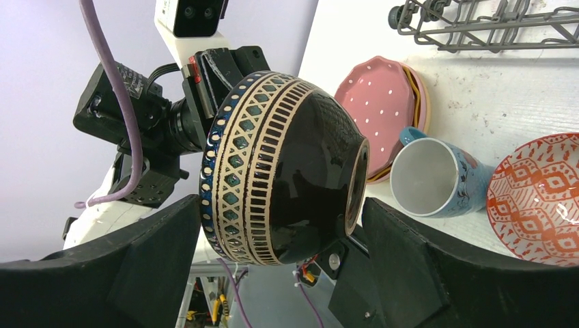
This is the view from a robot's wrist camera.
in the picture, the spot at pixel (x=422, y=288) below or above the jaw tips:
Below.
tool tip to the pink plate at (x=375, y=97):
36.1 cm.
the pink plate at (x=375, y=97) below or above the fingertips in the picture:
Above.
